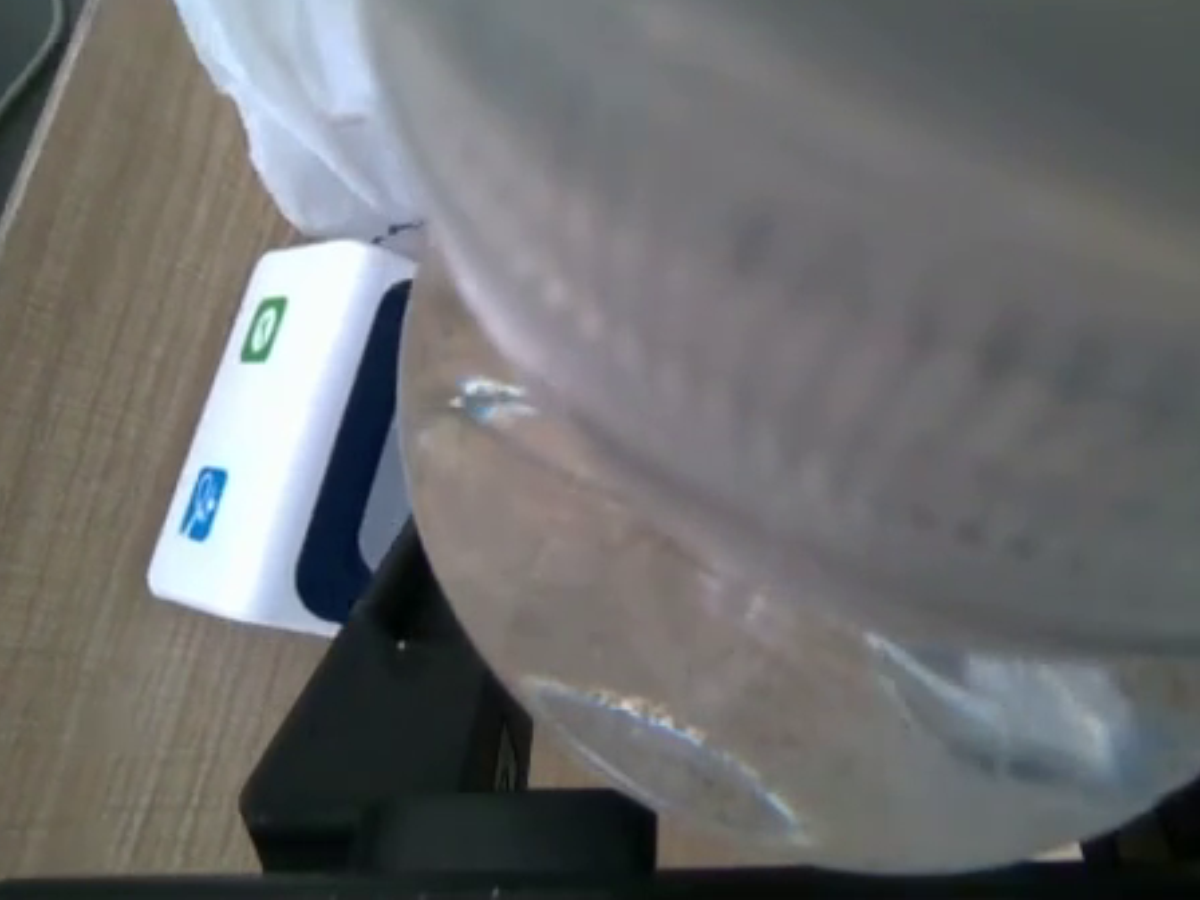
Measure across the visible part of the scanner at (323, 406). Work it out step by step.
True size ≈ 10.6 cm
Endpoints: (248, 621), (379, 250)
Apparent size = √((379 - 248)² + (621 - 250)²) = 393 px
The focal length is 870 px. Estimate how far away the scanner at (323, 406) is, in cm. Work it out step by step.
Depth = focal length × true size / apparent size = 870 × 10.6 / 393 = 23.5 cm
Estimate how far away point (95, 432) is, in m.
0.24
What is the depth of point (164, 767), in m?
0.24
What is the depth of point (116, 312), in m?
0.24
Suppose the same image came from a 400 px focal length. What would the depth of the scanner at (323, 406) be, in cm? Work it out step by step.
Depth = focal length × true size / apparent size = 400 × 10.6 / 393 = 10.8 cm
